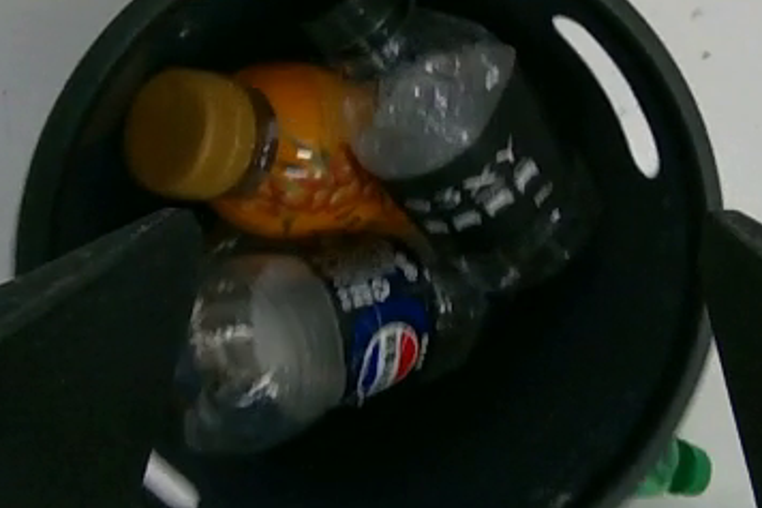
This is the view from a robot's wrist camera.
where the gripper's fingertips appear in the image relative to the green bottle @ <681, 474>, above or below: above
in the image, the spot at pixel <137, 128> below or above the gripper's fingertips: above
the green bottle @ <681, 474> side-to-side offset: 12cm right
